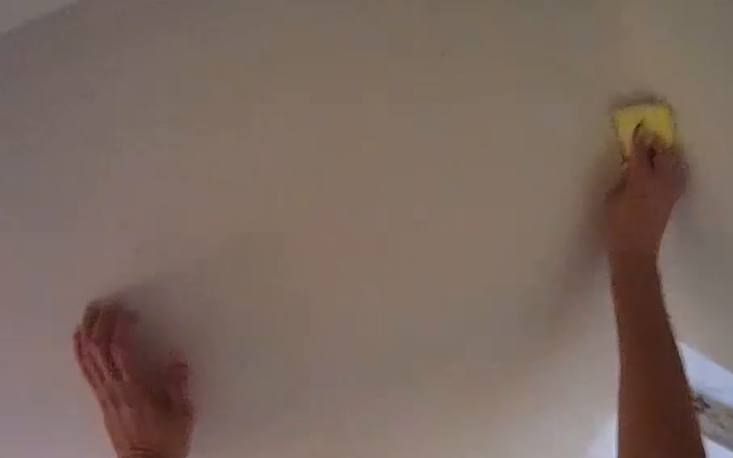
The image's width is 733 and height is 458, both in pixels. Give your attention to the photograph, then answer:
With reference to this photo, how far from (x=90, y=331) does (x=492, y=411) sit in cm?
39.0

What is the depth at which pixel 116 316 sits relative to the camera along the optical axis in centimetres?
35.3

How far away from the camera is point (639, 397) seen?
340 millimetres

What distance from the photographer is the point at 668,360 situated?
1.137 feet

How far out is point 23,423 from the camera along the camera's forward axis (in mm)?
544

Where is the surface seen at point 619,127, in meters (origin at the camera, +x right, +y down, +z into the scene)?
(0.253, -0.112, 0.457)

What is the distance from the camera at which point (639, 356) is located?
14.25 inches

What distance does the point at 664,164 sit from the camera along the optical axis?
0.425m

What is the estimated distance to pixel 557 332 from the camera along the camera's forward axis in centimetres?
47.5

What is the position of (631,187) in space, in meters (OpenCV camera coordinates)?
(0.250, -0.047, 0.429)

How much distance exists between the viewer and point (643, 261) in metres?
0.401

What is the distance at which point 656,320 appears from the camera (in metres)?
0.370

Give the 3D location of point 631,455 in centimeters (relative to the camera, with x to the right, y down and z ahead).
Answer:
(20.3, 17.1, 31.6)
